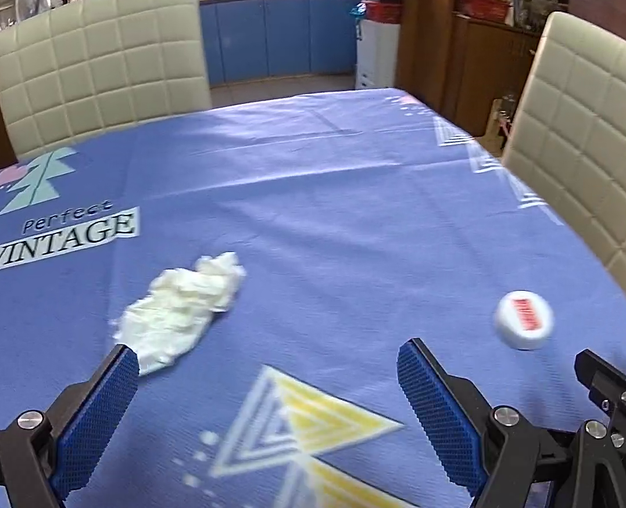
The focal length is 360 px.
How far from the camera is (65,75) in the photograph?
17.59 inches

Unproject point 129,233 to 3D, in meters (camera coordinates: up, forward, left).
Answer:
(0.016, 0.265, 0.150)

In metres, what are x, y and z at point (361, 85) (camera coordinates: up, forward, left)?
(1.051, 2.062, -0.330)

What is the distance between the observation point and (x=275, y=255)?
25.3cm

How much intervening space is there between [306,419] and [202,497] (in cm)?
6.7

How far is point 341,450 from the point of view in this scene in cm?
16.0

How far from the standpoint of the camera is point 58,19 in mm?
390

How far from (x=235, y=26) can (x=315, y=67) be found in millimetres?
806

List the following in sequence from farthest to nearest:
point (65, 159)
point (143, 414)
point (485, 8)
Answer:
point (485, 8) → point (65, 159) → point (143, 414)

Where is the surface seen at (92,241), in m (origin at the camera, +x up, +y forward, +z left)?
(0.010, 0.258, 0.183)

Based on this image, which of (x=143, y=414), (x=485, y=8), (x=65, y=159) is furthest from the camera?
(x=485, y=8)

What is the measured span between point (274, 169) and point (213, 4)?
273.3 centimetres

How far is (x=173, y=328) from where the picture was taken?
0.608ft

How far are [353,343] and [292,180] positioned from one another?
17.0cm

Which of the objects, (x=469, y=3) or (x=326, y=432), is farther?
(x=469, y=3)

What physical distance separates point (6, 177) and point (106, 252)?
0.28m

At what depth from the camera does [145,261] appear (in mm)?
245

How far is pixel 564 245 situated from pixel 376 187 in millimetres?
190

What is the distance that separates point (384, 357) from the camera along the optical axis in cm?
19.9

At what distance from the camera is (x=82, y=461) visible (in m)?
0.06

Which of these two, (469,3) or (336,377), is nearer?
(336,377)

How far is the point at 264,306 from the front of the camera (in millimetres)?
222
